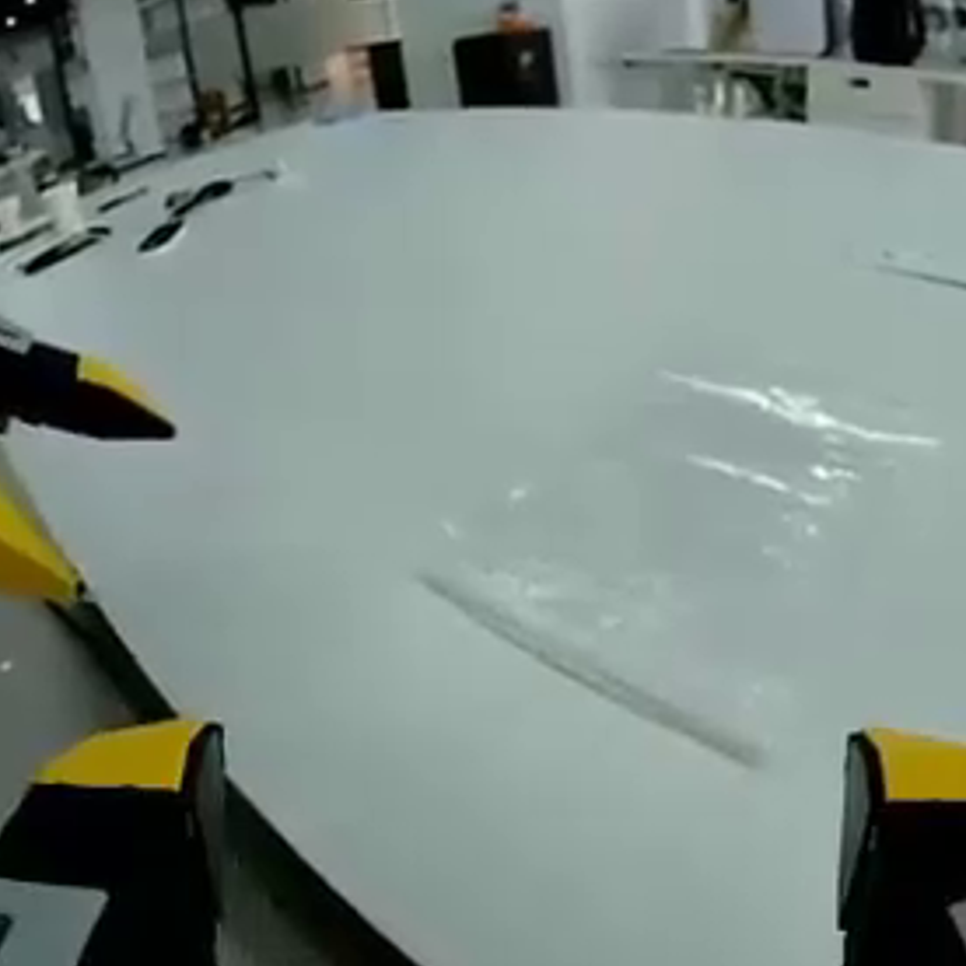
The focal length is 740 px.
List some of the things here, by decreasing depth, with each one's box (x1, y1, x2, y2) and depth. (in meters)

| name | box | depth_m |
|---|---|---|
| white cabinet | [808, 63, 938, 140] | 2.109 |
| clear plastic bag | [420, 371, 938, 766] | 0.299 |

